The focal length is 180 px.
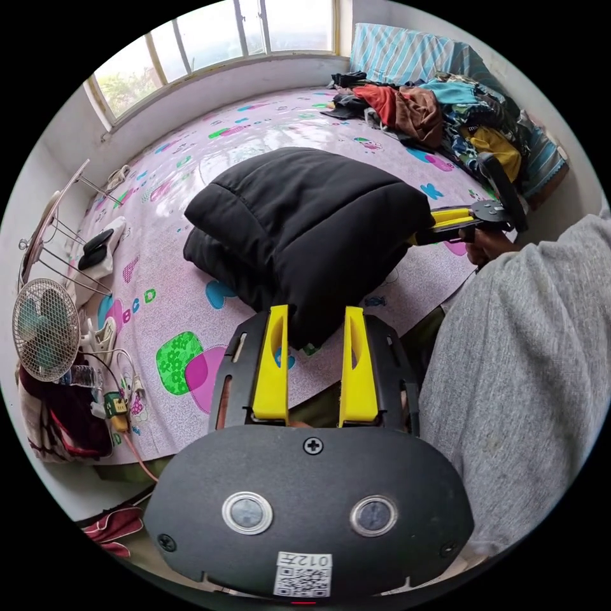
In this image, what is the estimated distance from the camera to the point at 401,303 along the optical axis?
0.34 m

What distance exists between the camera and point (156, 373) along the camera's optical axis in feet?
1.01

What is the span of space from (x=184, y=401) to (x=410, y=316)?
50.5 cm

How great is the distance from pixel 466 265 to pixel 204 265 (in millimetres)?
625

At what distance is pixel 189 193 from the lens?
46.3 centimetres

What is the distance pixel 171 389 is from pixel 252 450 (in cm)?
40.4

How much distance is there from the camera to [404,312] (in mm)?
330

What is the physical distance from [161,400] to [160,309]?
8.68 inches

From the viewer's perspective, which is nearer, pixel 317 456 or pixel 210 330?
pixel 317 456

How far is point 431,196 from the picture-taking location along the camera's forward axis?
420mm

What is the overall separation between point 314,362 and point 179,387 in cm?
29.8

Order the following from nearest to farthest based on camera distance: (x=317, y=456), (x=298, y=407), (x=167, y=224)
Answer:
(x=317, y=456) → (x=298, y=407) → (x=167, y=224)

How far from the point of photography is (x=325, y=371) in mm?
302

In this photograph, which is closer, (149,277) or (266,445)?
(266,445)

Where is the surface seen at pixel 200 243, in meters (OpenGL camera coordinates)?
(-0.219, 0.137, -0.311)

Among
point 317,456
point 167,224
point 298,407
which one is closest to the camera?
point 317,456

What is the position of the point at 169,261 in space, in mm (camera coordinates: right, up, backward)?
(-376, 133, -390)

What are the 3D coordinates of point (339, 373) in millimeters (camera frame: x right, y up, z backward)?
(55, -110, -300)

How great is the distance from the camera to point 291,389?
0.957 ft

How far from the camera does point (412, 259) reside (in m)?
0.36

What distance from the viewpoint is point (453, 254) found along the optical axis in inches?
14.16

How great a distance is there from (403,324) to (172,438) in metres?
0.56

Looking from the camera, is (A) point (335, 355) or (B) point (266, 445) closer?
(B) point (266, 445)
